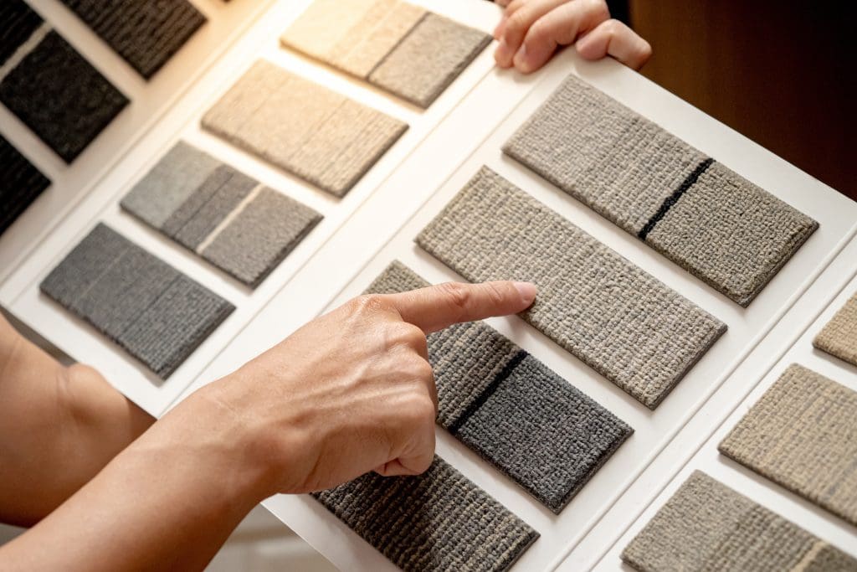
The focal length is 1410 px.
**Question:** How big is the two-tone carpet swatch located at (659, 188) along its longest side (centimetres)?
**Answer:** 15.0

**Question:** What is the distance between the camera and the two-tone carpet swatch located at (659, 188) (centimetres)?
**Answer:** 72.8

